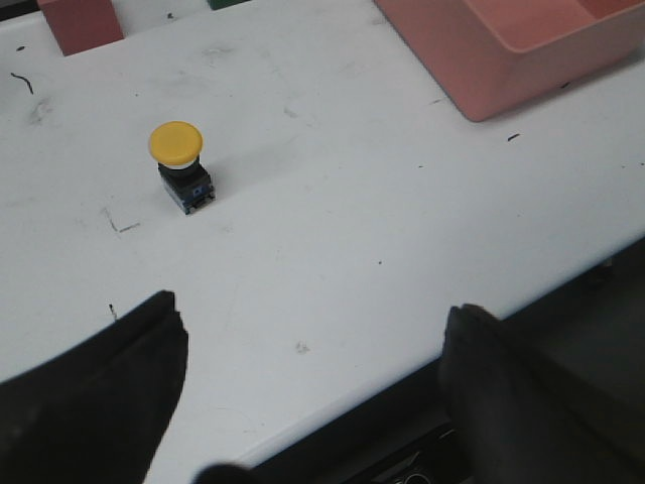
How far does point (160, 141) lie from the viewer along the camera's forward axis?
0.35 metres

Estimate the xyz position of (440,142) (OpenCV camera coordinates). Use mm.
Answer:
(112, -73, 471)

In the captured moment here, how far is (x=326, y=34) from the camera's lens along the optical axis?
52.4 cm

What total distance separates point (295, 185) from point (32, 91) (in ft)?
0.85

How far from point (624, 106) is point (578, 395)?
1.739 ft

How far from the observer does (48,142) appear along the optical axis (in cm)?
43.6

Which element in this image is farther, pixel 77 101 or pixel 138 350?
pixel 77 101

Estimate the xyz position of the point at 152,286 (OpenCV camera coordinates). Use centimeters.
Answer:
(-13.2, 5.2, 38.3)

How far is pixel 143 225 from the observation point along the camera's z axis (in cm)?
40.6

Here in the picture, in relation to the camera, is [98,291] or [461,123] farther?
[461,123]

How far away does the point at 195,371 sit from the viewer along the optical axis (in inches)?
14.00

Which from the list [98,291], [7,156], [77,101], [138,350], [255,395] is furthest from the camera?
[77,101]

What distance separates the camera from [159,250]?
398 millimetres

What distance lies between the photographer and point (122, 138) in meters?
0.45

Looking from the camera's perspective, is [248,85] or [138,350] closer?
[138,350]

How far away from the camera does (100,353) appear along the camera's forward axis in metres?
0.08

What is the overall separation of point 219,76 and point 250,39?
5.8cm

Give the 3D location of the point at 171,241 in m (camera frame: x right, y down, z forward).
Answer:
(-0.123, 0.018, 0.402)

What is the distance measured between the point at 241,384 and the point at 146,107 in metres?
0.27

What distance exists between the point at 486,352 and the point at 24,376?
7.9cm

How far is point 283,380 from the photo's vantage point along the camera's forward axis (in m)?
0.36

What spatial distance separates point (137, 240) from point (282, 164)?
139 millimetres

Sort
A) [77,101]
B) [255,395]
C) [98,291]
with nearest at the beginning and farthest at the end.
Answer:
1. [255,395]
2. [98,291]
3. [77,101]
